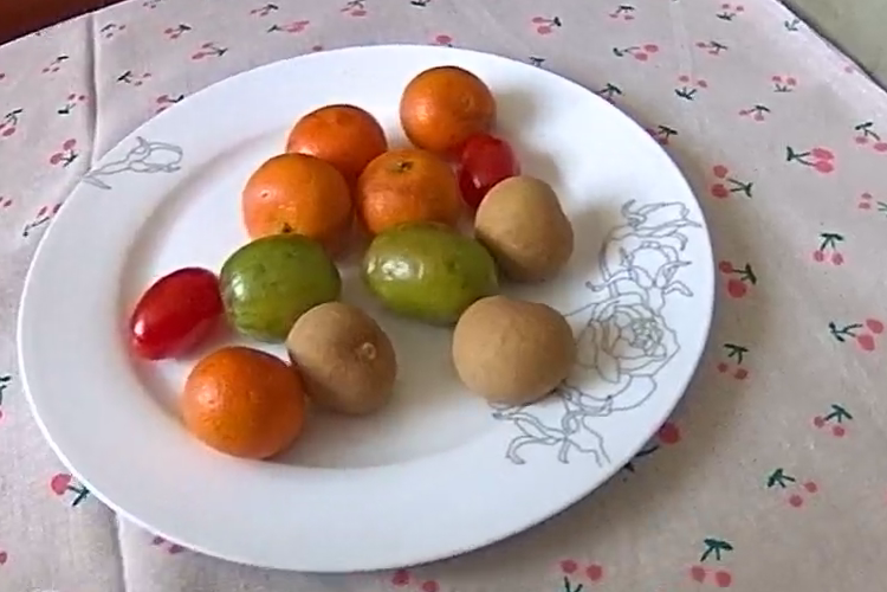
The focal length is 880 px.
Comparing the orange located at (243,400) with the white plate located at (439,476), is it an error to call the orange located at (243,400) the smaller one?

no

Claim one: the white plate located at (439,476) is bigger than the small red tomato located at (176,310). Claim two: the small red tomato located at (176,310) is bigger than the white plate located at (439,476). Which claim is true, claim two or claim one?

claim one

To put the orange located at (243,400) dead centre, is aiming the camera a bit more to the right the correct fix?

no

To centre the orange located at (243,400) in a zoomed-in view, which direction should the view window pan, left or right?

left

